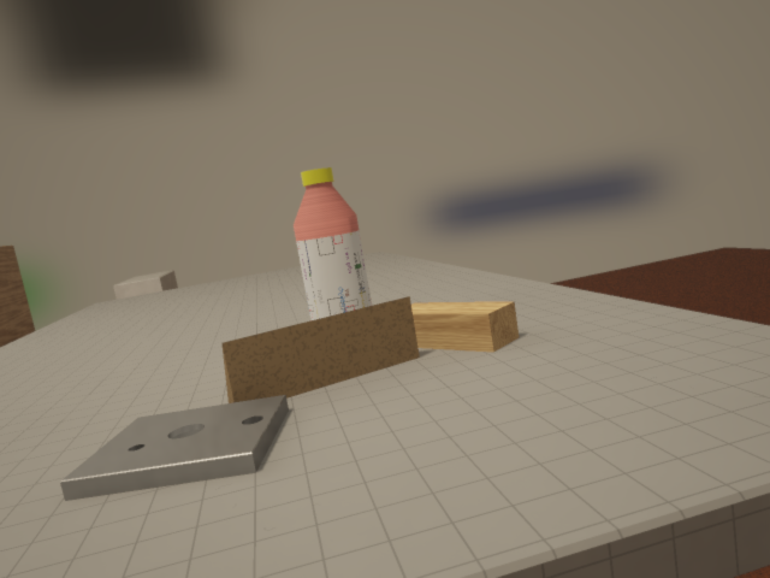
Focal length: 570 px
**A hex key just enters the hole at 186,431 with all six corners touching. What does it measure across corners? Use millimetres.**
19

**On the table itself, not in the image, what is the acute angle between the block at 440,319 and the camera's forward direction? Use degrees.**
47

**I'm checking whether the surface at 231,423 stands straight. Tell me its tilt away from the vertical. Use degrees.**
90

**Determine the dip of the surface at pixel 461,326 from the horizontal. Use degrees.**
90

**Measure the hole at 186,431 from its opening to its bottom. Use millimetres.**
4

